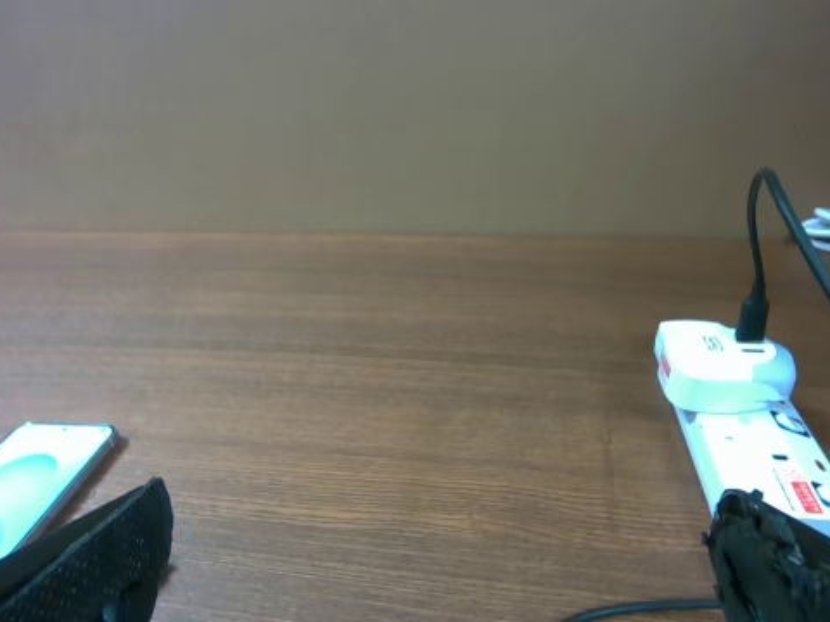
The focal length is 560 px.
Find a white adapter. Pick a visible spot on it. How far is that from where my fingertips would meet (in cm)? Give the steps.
Where the fingertips would meet: at (441, 515), depth: about 9.5 cm
White adapter: at (721, 377), depth: about 31.5 cm
Ahead = object depth - fingertip depth = 31.5 - 9.5 = 22.0 cm
Right of the fingertips: about 15.8 cm
Down from the fingertips: about 0.4 cm
Total distance = sqrt(ahead^2 + right^2 + down^2) = sqrt(22.0^2 + 15.8^2 + 0.4^2) = 27.1 cm
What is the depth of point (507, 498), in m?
0.306
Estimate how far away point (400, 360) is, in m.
0.421
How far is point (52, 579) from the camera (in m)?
0.066
